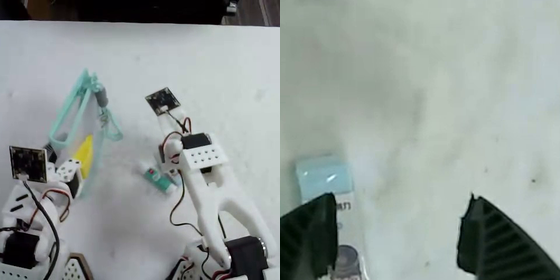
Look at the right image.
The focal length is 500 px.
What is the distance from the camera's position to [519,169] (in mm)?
171

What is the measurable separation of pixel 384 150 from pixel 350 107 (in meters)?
0.018

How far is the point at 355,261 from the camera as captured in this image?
15.6 cm

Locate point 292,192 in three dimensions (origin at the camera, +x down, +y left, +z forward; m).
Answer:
(0.017, 0.040, 0.158)

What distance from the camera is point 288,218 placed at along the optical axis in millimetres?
118

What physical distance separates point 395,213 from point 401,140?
24mm

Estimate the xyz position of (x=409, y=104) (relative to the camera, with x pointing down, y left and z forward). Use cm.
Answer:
(-1.1, 0.3, 16.3)

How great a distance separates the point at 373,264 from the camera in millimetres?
166

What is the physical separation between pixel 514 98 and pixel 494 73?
0.011 m

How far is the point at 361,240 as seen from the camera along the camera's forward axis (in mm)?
157

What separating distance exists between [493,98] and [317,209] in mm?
72

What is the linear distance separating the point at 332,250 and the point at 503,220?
0.140ft

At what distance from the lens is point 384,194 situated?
6.45 inches

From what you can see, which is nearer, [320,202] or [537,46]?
[320,202]

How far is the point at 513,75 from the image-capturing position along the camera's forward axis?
0.167m

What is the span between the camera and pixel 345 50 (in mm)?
157

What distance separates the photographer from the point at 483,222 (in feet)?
0.395

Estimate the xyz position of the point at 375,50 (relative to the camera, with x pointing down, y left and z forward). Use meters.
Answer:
(-0.028, 0.014, 0.158)

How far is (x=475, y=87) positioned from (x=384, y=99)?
30 millimetres

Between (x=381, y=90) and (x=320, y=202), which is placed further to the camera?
(x=381, y=90)

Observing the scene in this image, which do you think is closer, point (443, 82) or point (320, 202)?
point (320, 202)
